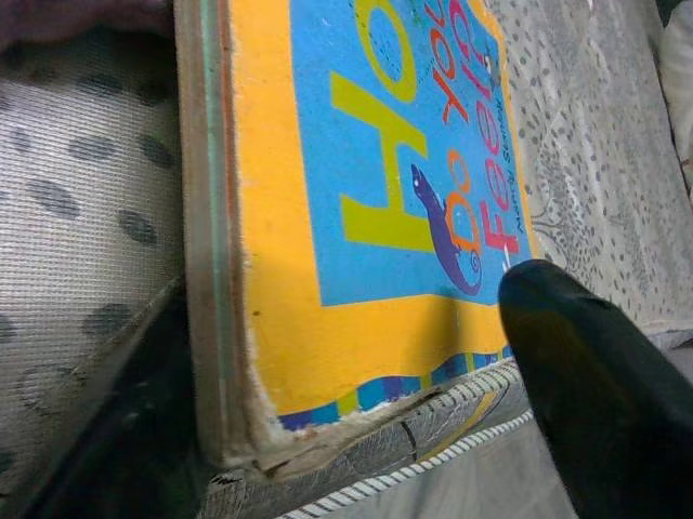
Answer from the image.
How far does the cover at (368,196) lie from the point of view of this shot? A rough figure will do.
About 9 centimeters from the camera.
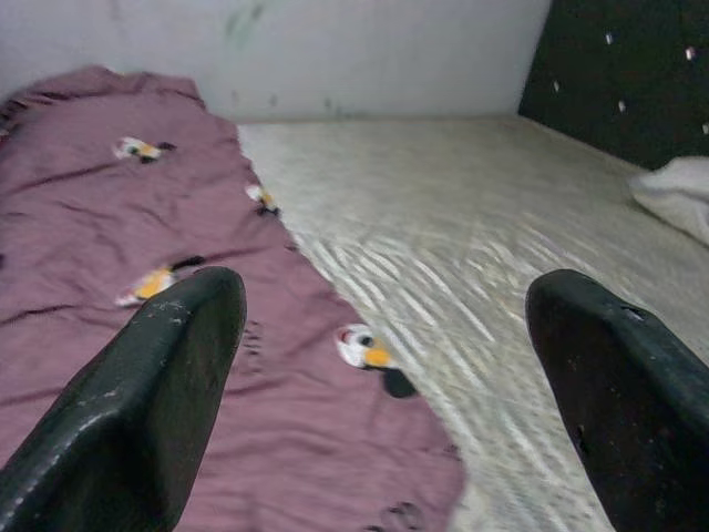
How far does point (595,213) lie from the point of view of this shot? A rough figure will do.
About 111 centimeters from the camera.
